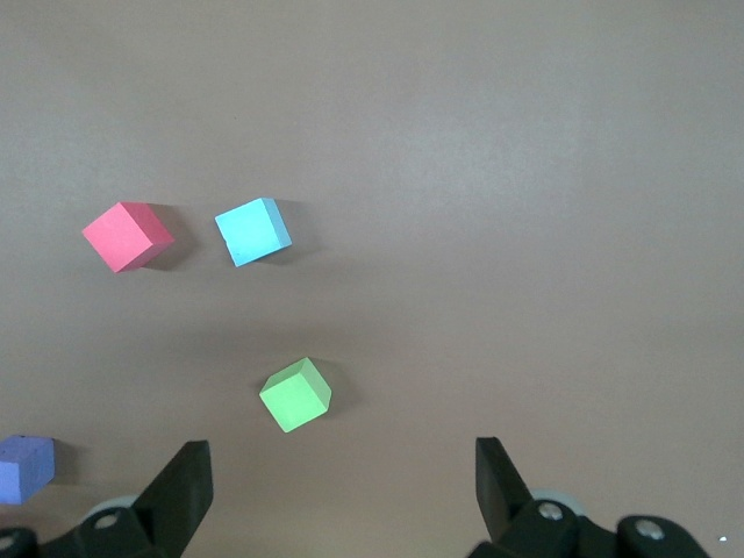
Pushing the light blue block seen at [251, 229] rightward: does that bring it nearer the image centre?
Answer: Yes.
If you convert top-origin pixel y to y-up coordinates using y' = height - y, which has the larger y', the pink block seen at [128, 235] or the green block seen at [295, 394]?
Answer: The pink block.
From the camera's view, which side of the green block seen at [295, 394] should I push, right or left, to slide it away from the pink block seen at [128, 235]?
Answer: Left.
Which side edge of the image, left or right, would the pink block seen at [128, 235] reach first if pushed sideways along the shortest route out?
Answer: Left.
Does hugging the left side of the frame give less or more clearance from the light blue block seen at [251, 229] than hugging the right side?
Answer: Less.
